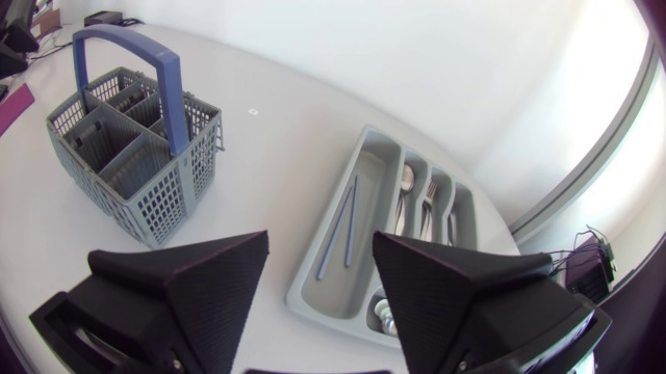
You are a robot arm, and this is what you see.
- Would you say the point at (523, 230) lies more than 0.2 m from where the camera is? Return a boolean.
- true
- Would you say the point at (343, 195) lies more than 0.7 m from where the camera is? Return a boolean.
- false
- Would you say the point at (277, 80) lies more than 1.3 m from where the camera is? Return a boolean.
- false
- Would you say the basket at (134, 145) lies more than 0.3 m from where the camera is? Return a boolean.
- false
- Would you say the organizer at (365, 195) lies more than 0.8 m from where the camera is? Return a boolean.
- false
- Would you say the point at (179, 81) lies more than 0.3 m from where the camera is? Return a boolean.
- false
